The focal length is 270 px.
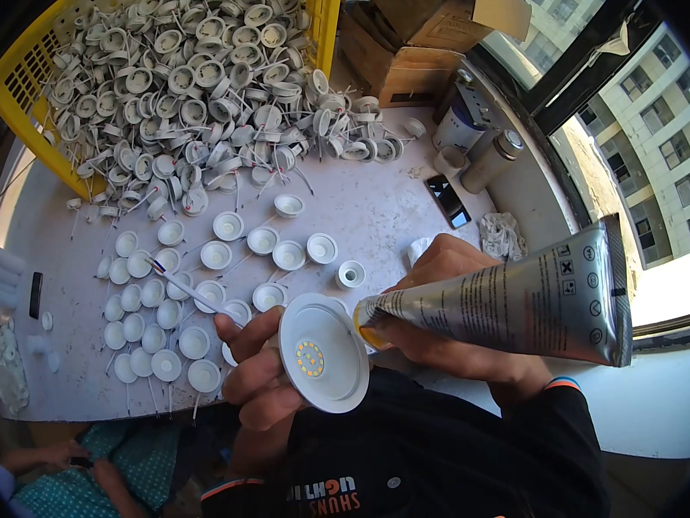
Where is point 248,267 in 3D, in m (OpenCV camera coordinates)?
(-0.220, 0.018, 0.577)

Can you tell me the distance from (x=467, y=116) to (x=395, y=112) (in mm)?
306

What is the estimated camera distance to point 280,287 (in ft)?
1.882

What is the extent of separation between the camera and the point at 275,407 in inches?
4.37

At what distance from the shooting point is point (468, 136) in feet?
2.158

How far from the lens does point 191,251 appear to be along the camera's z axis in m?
0.567

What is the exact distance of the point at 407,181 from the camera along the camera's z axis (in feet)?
2.329

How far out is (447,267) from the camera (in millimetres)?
121

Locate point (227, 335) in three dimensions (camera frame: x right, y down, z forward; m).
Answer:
(-0.070, 0.046, 0.144)

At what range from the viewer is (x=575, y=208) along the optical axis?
0.505 meters

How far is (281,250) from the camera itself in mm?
568

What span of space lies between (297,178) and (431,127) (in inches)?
19.86

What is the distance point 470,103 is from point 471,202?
299mm

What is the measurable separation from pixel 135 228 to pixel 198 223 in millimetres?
209

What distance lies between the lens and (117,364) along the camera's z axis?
42.5 cm

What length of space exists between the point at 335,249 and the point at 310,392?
0.497 m

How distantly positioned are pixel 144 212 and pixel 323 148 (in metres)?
0.529

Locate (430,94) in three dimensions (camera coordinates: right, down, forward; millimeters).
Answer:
(303, -581, 767)
